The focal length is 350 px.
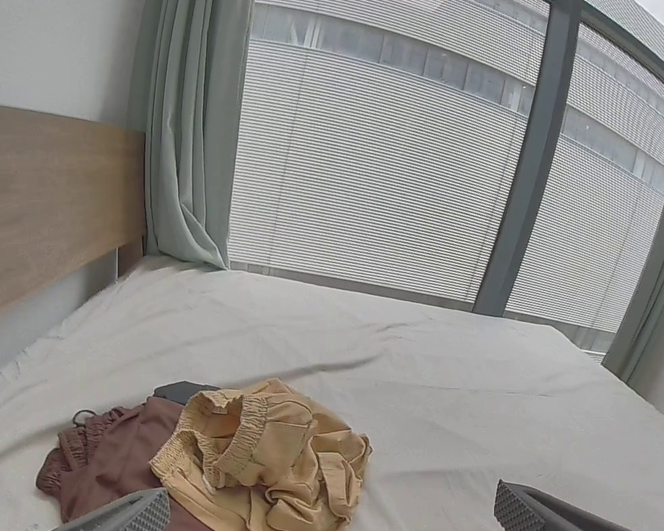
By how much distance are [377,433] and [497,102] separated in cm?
153.8

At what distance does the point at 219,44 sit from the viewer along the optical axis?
110.8 centimetres

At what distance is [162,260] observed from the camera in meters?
1.249

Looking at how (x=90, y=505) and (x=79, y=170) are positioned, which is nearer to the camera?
(x=90, y=505)

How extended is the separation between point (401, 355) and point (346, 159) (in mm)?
842

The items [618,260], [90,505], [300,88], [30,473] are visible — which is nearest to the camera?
[90,505]

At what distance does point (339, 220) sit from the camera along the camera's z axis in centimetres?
148.3

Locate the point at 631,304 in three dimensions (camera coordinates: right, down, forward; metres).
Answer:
(1.717, 0.162, 1.635)

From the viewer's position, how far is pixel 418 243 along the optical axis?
61.88 inches

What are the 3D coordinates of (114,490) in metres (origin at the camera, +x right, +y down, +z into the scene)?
(-0.247, 0.246, 0.301)

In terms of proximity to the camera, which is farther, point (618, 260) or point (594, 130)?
point (618, 260)

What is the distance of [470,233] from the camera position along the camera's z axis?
63.37 inches

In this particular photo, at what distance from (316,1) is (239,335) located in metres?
1.322

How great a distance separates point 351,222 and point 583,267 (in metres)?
1.260

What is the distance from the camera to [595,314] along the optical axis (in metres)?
1.712

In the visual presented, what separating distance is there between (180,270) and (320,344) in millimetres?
615

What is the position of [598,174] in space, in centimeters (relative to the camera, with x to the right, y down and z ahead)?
(133.8, -49.8, 152.5)

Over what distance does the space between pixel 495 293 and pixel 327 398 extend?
4.051 feet

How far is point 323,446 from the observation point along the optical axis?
18.73 inches

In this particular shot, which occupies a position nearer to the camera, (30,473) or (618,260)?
(30,473)

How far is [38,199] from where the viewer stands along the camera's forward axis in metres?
0.629

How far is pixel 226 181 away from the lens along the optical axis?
1.274 metres

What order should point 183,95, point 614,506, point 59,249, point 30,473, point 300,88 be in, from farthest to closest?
point 300,88 → point 183,95 → point 59,249 → point 614,506 → point 30,473
